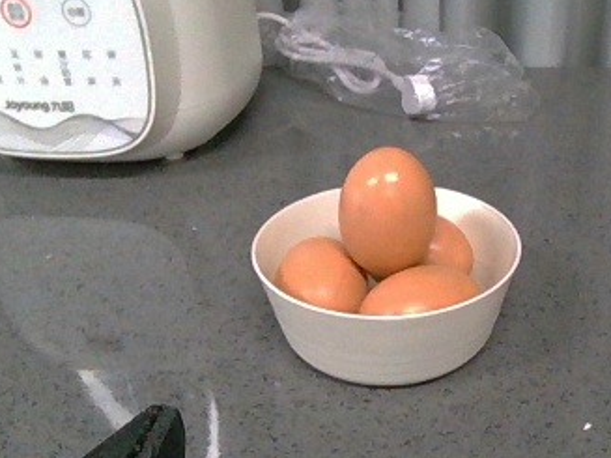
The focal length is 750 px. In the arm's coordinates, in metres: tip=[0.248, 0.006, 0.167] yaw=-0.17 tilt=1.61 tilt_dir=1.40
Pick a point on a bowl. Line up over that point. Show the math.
Bowl: pixel (374, 335)
Going straight down, the gripper lands: below the picture
Error right in the picture: about -0.024 m
Error up in the picture: about 0.164 m
Picture right, in the arm's axes = (cos(yaw), sin(yaw)) = (cos(-0.17), sin(-0.17)) = (0.986, -0.169)
Picture up, in the arm's axes = (-sin(yaw), cos(yaw)) = (0.169, 0.986)
Move = error right * picture right + error up * picture up = -0.024 * (0.986, -0.169) + 0.164 * (0.169, 0.986) = (0.004, 0.166) m
Goal = tip + move = (0.248, 0.006) + (0.004, 0.166) = (0.252, 0.172) m
Distance to move = sqrt(0.004^2 + 0.166^2) = 0.166 m
Lined up before moving (within 0.02 m)? 0.166 >= 0.02, so no
